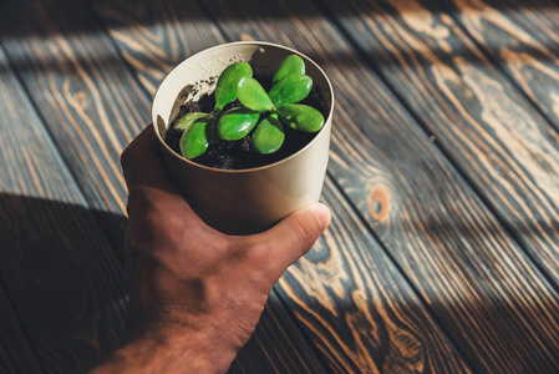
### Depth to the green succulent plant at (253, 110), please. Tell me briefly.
From the viewpoint of this photo, the green succulent plant at (253, 110) is 0.408 meters away.

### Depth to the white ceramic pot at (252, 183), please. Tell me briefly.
From the viewpoint of this photo, the white ceramic pot at (252, 183) is 0.399 meters away.

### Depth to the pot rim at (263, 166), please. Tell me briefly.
From the viewpoint of this photo, the pot rim at (263, 166) is 0.401 meters away.

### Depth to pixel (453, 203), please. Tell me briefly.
From the viewpoint of this photo, pixel (453, 203) is 0.577 meters away.

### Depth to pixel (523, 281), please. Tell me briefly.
From the viewpoint of this photo, pixel (523, 281) is 0.544 meters away.

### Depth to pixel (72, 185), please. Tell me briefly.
From the viewpoint of this photo, pixel (72, 185) is 0.597 meters away.

